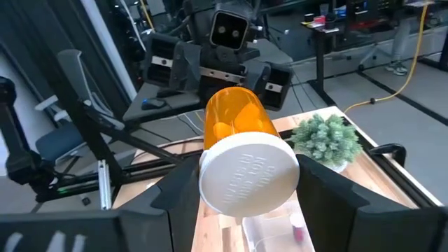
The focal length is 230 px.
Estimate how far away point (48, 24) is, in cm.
240.8
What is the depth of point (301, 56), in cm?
366.6
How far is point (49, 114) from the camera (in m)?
2.37
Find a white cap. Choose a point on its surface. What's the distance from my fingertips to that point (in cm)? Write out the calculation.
Where the fingertips would meet: at (250, 164), depth ≈ 10.9 cm
White cap: at (249, 163), depth ≈ 9.0 cm
Ahead = object depth − fingertip depth = 9.0 − 10.9 = -1.9 cm
Right of the fingertips ≈ -0.2 cm
Down from the fingertips ≈ -0.4 cm
Distance = √(ahead² + right² + down²) = √((-1.9)² + (-0.2)² + (-0.4)²) = 2.0 cm
